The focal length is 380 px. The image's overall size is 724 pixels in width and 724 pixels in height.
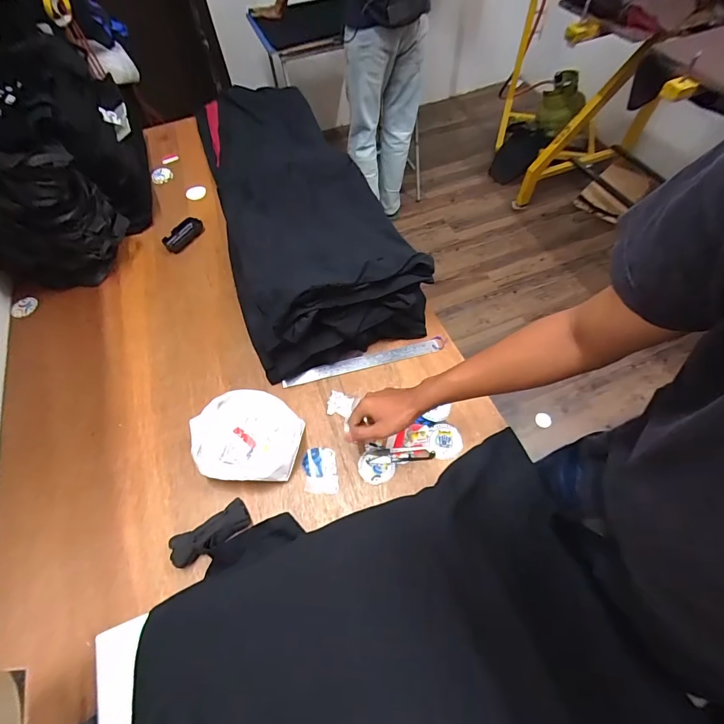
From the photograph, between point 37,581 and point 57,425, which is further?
point 57,425

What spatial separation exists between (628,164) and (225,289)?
2500 millimetres

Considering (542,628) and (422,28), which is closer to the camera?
(542,628)

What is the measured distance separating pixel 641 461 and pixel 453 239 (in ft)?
6.324

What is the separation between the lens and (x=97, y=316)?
0.869 metres

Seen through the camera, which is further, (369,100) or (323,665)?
(369,100)

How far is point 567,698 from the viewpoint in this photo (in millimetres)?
526

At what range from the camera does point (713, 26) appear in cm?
155.2

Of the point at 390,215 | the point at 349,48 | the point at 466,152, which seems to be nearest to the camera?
the point at 349,48

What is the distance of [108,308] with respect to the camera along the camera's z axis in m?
0.879

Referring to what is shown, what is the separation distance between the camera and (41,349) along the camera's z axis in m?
0.846

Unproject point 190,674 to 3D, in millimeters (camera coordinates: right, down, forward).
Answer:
(-214, 388, 477)

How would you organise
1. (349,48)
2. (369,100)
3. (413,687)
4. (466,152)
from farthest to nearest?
(466,152), (369,100), (349,48), (413,687)

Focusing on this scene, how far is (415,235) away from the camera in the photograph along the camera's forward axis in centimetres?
208.9

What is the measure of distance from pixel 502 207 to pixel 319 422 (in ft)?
6.742

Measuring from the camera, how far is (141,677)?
46.4 centimetres

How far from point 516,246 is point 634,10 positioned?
38.56 inches

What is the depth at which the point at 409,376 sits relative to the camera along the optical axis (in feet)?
2.562

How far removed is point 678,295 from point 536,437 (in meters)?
1.338

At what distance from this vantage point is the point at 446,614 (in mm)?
583

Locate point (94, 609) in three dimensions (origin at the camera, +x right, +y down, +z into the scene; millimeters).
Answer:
(-415, 383, 594)

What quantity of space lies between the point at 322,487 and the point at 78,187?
79.5 cm

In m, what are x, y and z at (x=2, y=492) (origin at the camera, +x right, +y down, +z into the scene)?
(-0.634, 0.230, 0.678)
